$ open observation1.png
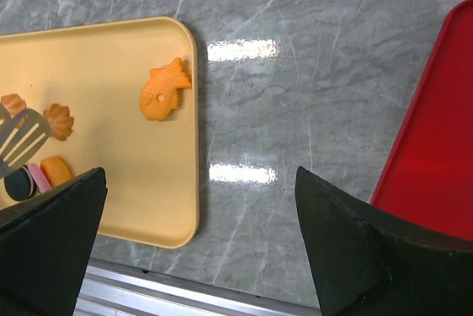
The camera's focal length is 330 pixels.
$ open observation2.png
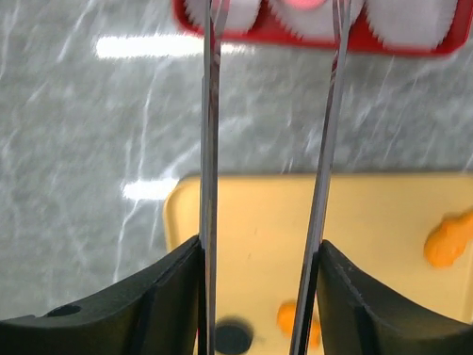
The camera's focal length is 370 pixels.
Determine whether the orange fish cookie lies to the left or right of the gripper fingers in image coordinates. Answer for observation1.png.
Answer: left
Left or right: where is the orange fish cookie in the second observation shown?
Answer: right
